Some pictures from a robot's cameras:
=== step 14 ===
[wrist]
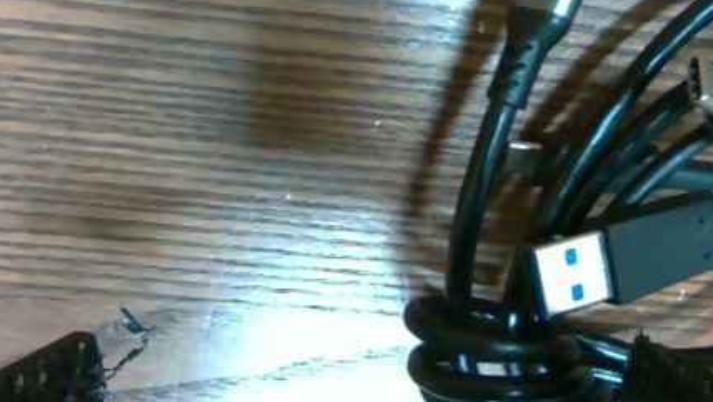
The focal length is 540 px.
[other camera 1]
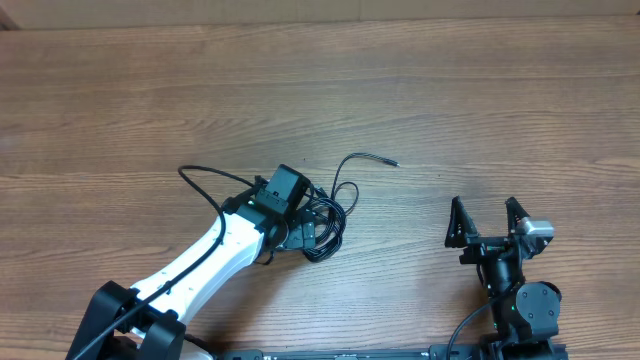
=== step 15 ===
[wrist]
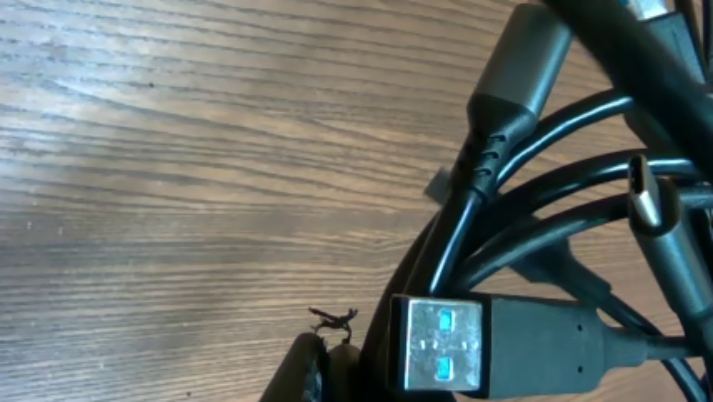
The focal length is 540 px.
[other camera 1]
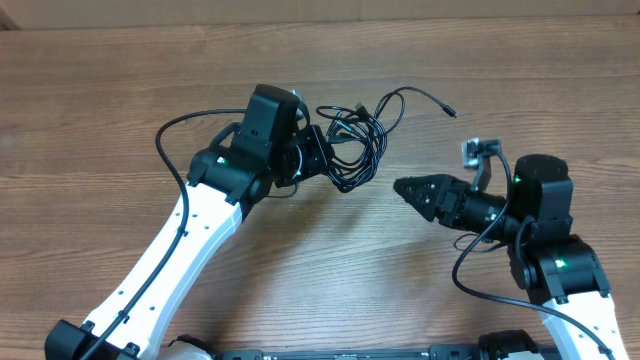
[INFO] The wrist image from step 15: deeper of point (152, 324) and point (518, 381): point (152, 324)
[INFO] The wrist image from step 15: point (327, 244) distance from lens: 34.0 cm
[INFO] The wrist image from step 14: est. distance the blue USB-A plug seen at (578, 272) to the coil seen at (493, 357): 2.3 cm
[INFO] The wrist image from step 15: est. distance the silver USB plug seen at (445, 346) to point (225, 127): 23.2 cm
